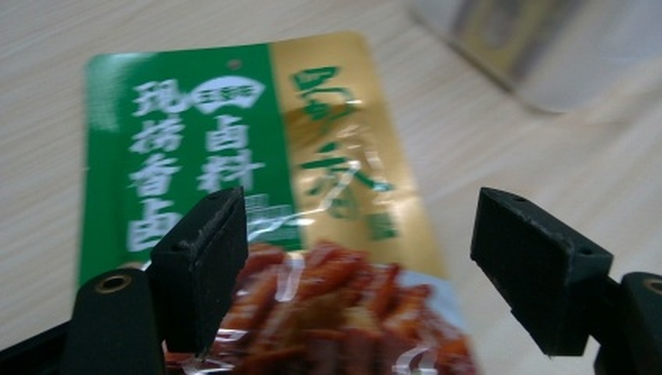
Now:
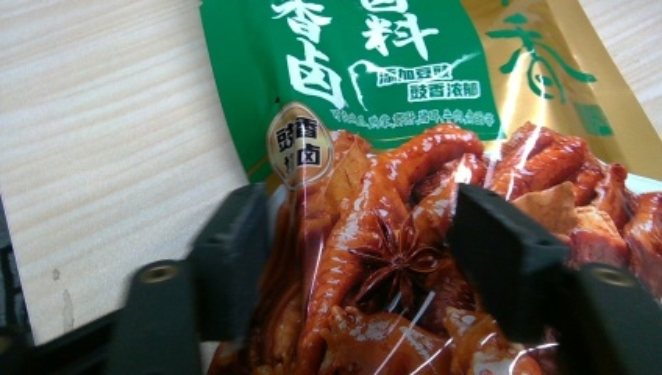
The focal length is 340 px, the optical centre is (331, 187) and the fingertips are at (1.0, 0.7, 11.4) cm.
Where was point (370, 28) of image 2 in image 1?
[203, 172]
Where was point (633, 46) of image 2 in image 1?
[434, 150]
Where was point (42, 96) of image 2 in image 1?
out of view
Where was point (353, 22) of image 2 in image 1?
[196, 166]
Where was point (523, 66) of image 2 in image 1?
[327, 190]
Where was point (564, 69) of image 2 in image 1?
[365, 185]
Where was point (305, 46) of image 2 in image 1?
[148, 205]
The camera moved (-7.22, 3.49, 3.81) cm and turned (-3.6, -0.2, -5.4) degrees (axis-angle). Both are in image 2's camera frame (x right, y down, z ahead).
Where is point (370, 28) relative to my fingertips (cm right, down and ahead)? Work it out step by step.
Same point in image 1: (203, 172)
Lens distortion: small
Without the rotation = (203, 172) rotated by (3.6, 0.2, 5.4) degrees = (207, 139)
Shift in x = 207 - 370 = -163 px
Pixels from centre = 207 - 331 = -124 px
Depth = (focal length × move right - pixels from centre × move ahead) / shift = (340 × (-7.22) - (-124) × 3.81) / (-163) = (-2454.8 - (-472.44)) / (-163) = -1982.36 / (-163) = 12.2 cm
Right of the camera = (x - centre x) × depth / focal length = (370 - 331) × 12.2 / 340 = 1.4 cm
Down from the camera = (y - centre y) × depth / focal length = (28 - 187) × 12.2 / 340 = -5.7 cm
From the fingertips = (right, down, depth) - fingertips = (1.4, -5.7, 12.2) - (1.0, 0.7, 11.4) = (0.4, -6.4, 0.8) cm
Between the fingers? no
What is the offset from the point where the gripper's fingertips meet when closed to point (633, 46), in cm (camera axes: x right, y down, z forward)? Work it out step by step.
Same point in image 1: (434, 150)
Lens distortion: small
Without the rotation = (434, 150) rotated by (3.6, 0.2, 5.4) degrees = (440, 138)
Shift in x = 440 - 633 = -193 px
Pixels from centre = 440 - 331 = 109 px
Depth = (focal length × move right - pixels from centre × move ahead) / shift = (340 × (-7.22) - 109 × 3.81) / (-193) = (-2454.8 - 415.29) / (-193) = -2870.09 / (-193) = 14.9 cm
Right of the camera ≈ 13.4 cm
Down from the camera ≈ -6.2 cm
From the fingertips = (right, down, depth) - fingertips = (13.4, -6.2, 14.9) - (1.0, 0.7, 11.4) = (12.4, -6.9, 3.5) cm
Between the fingers? no
